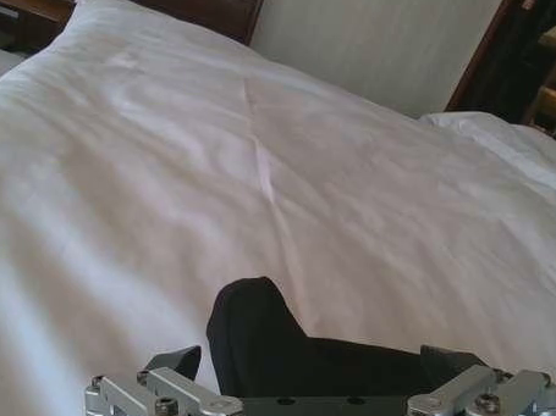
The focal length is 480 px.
Measure how far the surface at 359,57 and the surface at 343,260 are from each other. [centimetres] A rough figure will do.
Answer: Straight line: 316 cm.
Measure how far the surface at 412,76 and the surface at 544,227 are from each other. [centimetres] A rough figure will do.
Answer: Straight line: 294 cm.
Measure how far the surface at 295,145 and the surface at 435,254 are from each other. [centimetres] A rough figure will do.
Answer: Straight line: 24 cm.
Is the surface at 359,57 further back in the scene than the surface at 483,151?
Answer: yes
From where this photo was taken, how far away is the surface at 295,145? [centimetres] A rough figure will do.
Answer: 64 cm or so.
Figure out whether the surface at 343,260 or the surface at 544,227 is nearer the camera.
Answer: It looks like the surface at 343,260 is nearer.
The surface at 435,254 is it farther from camera than the surface at 412,76?
Answer: no
